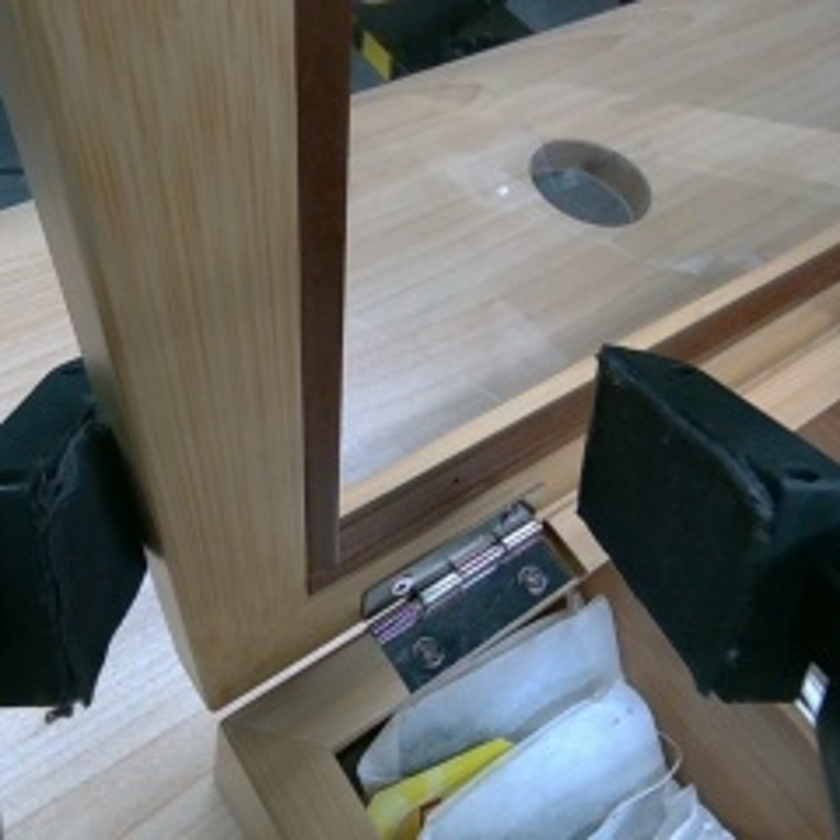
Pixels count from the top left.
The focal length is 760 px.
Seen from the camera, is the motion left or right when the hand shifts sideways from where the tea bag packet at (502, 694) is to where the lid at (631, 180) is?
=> Right.
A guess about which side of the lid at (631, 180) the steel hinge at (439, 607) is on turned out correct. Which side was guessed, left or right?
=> Left.
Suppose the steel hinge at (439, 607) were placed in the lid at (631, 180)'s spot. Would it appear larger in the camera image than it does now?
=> No.
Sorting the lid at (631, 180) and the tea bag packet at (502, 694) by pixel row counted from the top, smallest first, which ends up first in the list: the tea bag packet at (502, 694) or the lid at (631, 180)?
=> The lid.
